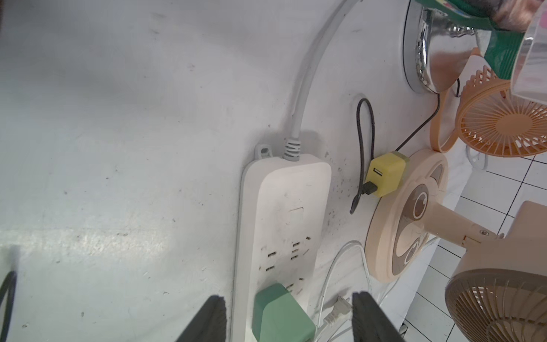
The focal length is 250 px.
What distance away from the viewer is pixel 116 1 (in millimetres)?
110

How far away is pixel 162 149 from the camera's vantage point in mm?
146

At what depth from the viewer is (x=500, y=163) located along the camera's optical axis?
1.948 feet

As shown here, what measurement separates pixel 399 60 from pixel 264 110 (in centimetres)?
18.4

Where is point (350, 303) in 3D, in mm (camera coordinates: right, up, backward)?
(125, -199, -412)

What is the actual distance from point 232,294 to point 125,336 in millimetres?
84

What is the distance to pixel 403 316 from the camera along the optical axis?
2.293 ft

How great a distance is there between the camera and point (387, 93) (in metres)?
0.277

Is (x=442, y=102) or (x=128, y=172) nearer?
(x=128, y=172)

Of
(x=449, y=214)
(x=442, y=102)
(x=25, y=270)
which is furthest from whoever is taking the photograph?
(x=449, y=214)

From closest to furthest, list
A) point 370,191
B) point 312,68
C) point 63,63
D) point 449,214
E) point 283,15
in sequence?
1. point 63,63
2. point 283,15
3. point 312,68
4. point 370,191
5. point 449,214

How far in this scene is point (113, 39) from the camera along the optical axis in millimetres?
114

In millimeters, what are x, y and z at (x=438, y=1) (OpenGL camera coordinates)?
(120, 116, -176)

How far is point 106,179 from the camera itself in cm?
13.4

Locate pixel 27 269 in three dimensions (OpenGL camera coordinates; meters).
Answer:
(-0.124, -0.046, -0.127)

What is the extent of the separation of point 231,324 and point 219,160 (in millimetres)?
155

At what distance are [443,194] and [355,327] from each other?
444 mm

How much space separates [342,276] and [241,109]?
0.988ft

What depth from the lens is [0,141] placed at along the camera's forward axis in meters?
0.104

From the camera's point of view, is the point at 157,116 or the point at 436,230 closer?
the point at 157,116

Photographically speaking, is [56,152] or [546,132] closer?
[56,152]

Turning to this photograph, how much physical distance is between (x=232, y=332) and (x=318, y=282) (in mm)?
137

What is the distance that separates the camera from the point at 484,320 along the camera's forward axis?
0.285 meters
